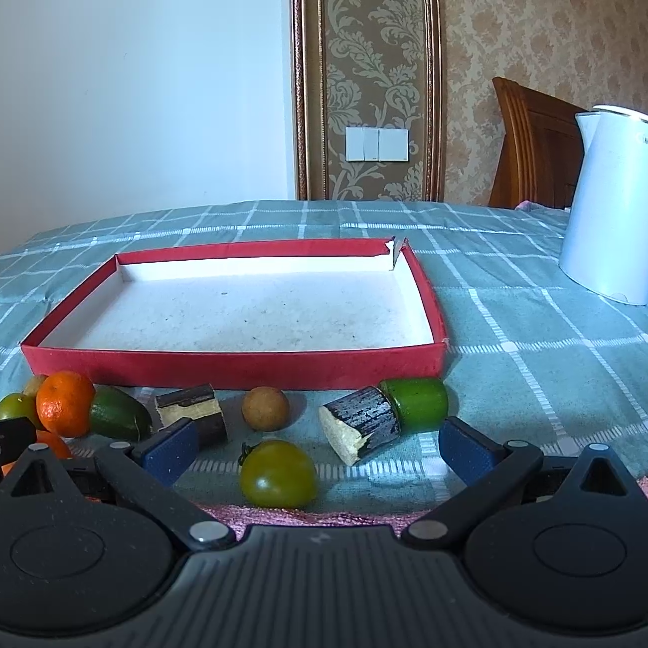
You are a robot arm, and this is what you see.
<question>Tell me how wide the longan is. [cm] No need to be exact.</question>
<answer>Around 3 centimeters across.</answer>
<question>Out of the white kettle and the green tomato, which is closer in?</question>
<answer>The green tomato is closer to the camera.</answer>
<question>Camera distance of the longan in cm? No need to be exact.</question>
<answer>I'd estimate 20 centimeters.</answer>
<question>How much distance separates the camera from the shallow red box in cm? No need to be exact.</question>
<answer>About 22 centimeters from the camera.</answer>
